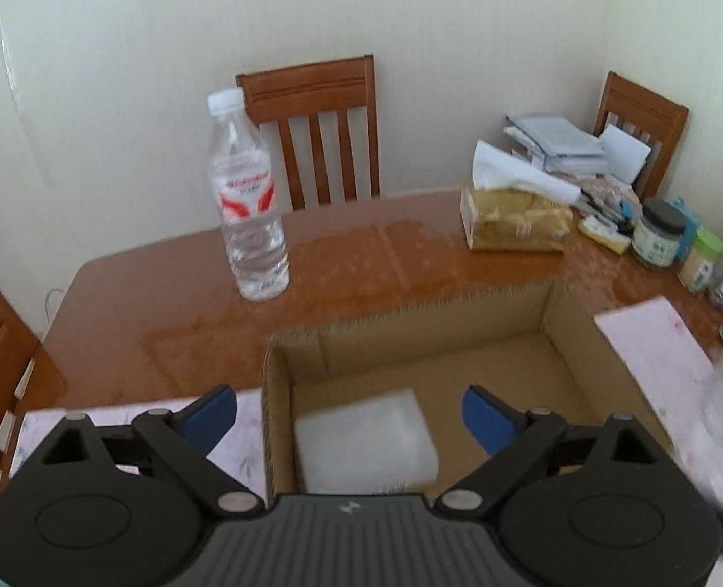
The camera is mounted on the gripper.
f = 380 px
Comparing the point at [99, 31] and the point at [341, 239], the more distant object is the point at [99, 31].
Measured from the camera, the point at [262, 304] is four hundred four millimetres away.
Given the point at [347, 387] and the point at [618, 233], the farther one from the lens is the point at [618, 233].
The camera depth at the point at [256, 299] is four hundred nine millimetres.
Along the camera's viewing axis, the point at [407, 209] is five hundred thirty millimetres out.
The segment joining the point at [407, 209] and the point at [618, 233] has a length of three hundred seventeen millimetres.
